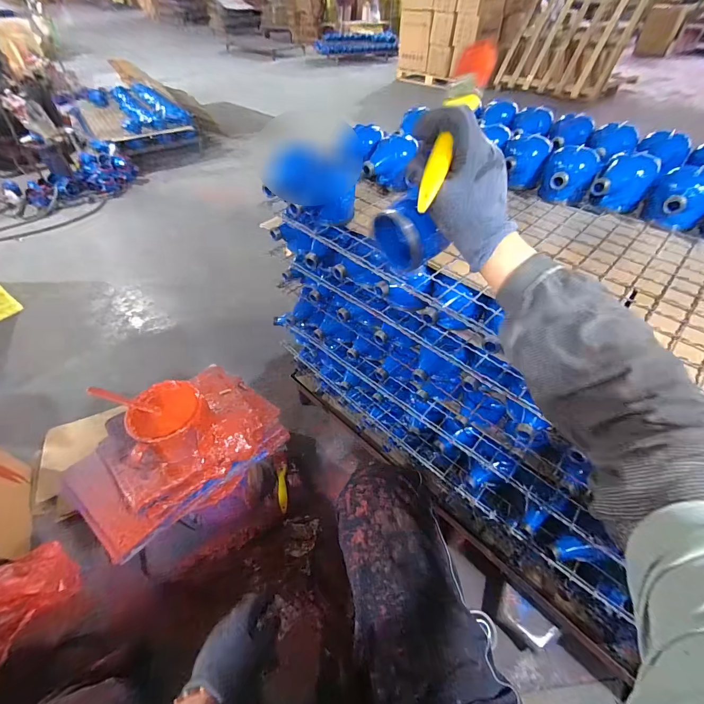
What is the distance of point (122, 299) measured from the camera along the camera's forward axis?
5.323ft

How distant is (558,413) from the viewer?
12.97 inches

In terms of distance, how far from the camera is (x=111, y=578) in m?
0.820

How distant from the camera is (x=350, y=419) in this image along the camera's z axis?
3.177 feet

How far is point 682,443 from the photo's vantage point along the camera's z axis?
0.254m

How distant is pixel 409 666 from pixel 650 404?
0.417 m

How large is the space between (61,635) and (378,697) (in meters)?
0.719

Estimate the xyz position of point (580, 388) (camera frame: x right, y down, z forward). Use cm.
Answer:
(20.0, 3.2, 30.5)

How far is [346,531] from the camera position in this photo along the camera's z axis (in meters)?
0.527

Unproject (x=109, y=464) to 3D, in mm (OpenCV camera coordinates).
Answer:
(-491, 228, 704)

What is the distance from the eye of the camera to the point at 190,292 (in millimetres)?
1621

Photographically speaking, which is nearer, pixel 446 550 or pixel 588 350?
pixel 588 350

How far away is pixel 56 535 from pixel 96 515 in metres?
0.435

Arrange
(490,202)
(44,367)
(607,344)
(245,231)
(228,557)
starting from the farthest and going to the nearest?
(245,231) > (44,367) > (228,557) > (490,202) > (607,344)

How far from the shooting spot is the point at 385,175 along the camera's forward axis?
661mm

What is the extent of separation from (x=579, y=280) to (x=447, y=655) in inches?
18.41

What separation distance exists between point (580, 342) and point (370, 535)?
1.231 feet

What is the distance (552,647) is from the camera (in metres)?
0.716

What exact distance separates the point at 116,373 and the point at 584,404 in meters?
1.419

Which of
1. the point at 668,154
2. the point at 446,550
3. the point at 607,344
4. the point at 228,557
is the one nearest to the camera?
the point at 607,344

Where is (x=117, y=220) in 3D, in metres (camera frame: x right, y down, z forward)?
(-1.459, -0.818, 2.170)

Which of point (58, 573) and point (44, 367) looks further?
point (44, 367)

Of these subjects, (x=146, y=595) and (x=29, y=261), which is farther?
(x=29, y=261)
